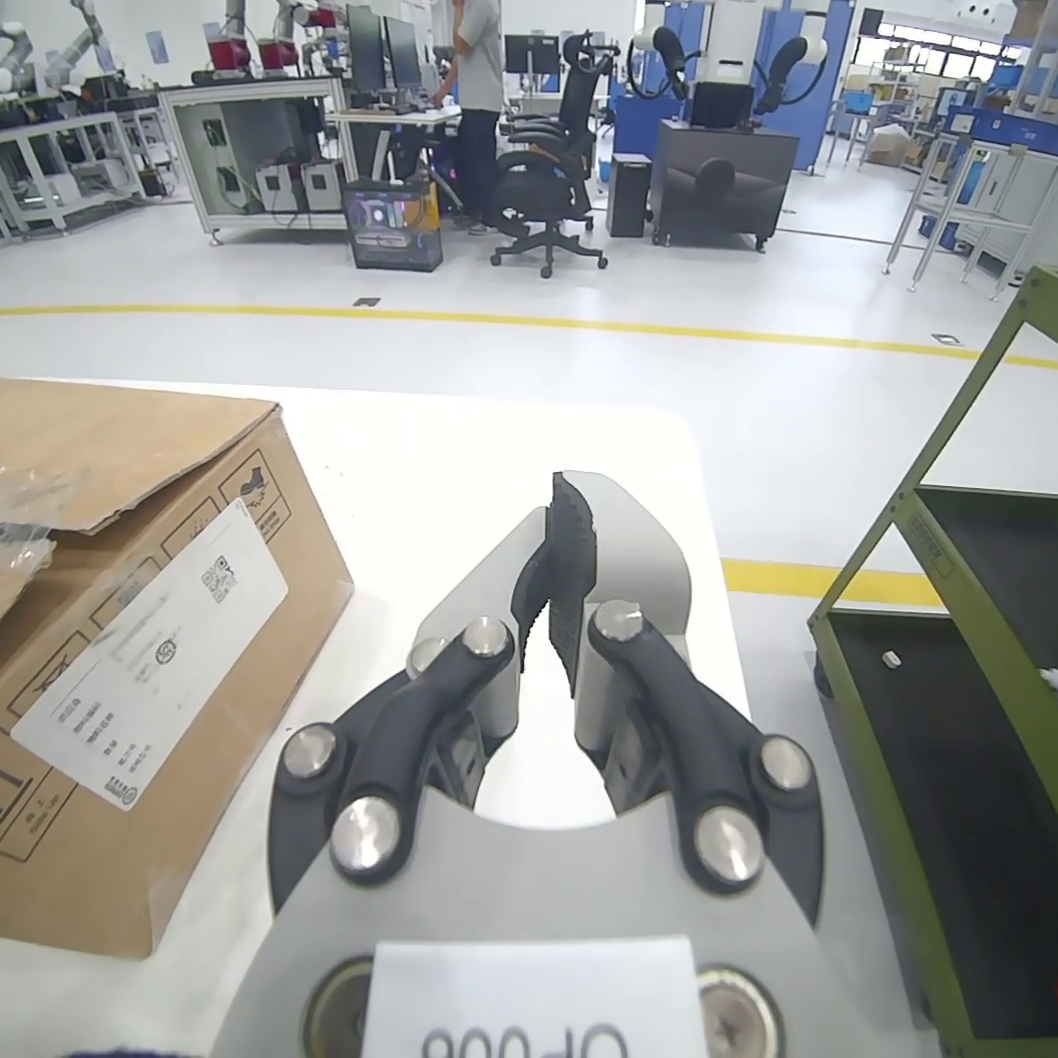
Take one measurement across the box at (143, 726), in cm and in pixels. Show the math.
Actual span: about 29.4 cm
Edge pixels: (143, 391), (143, 956)
Apparent span = 956 - 391 = 565 px
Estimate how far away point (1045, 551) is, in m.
0.668
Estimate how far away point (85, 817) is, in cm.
18.0
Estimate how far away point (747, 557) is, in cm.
122.3
